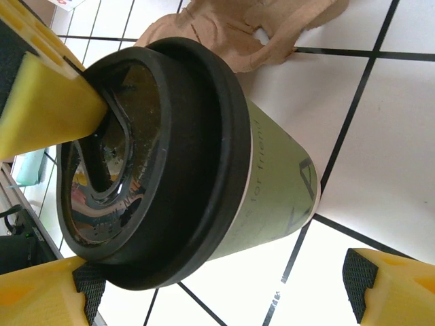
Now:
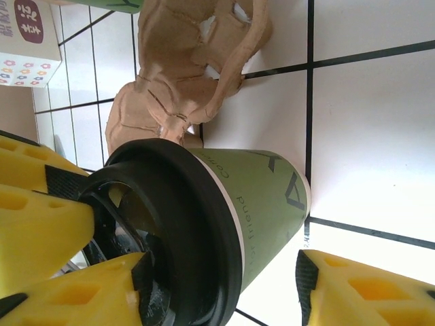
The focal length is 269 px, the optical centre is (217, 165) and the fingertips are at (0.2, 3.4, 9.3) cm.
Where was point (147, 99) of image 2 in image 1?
[186, 34]
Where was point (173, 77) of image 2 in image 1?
[223, 20]
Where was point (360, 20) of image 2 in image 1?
out of view
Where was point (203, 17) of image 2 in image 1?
out of view
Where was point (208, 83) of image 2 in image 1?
[255, 43]
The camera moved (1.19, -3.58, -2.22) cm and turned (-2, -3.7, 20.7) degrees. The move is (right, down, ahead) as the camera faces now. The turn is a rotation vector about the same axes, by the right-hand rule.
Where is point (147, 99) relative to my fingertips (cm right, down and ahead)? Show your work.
In image 1: (186, 34)
Lens distortion: small
With the camera's turn undone = (186, 34) rotated by (2, 3.7, -20.7) degrees = (157, 40)
Disparity in y = 40 − 99 = -59 px
Pixels from centre = 40 − 165 = -125 px
Depth = (focal length × move down − pixels from centre × move ahead) / disparity = (269 × (-3.58) − (-125) × (-2.22)) / (-59) = (-963.02 − 277.5) / (-59) = -1240.52 / (-59) = 21.0 cm
Right of the camera = (x − centre x) × depth / focal length = (147 − 217) × 21.0 / 269 = -5.5 cm
Down from the camera = (y − centre y) × depth / focal length = (99 − 165) × 21.0 / 269 = -5.2 cm
From the fingertips = (right, down, depth) − fingertips = (-5.5, -5.2, 21.0) − (0.2, 3.4, 9.3) = (-5.7, -8.6, 11.7) cm
Would the fingertips close on that exact spot? no
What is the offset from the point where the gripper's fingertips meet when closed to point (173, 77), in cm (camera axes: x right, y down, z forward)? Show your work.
In image 1: (223, 20)
Lens distortion: small
With the camera's turn undone = (223, 20) rotated by (2, 3.7, -20.7) degrees = (186, 13)
Disparity in y = 13 − 77 = -64 px
Pixels from centre = 13 − 165 = -152 px
Depth = (focal length × move down − pixels from centre × move ahead) / disparity = (269 × (-3.58) − (-152) × (-2.22)) / (-64) = (-963.02 − 337.44) / (-64) = -1300.46 / (-64) = 20.3 cm
Right of the camera = (x − centre x) × depth / focal length = (173 − 217) × 20.3 / 269 = -3.3 cm
Down from the camera = (y − centre y) × depth / focal length = (77 − 165) × 20.3 / 269 = -6.6 cm
From the fingertips = (right, down, depth) − fingertips = (-3.3, -6.6, 20.3) − (0.2, 3.4, 9.3) = (-3.5, -10.0, 11.0) cm
Would the fingertips close on that exact spot? no
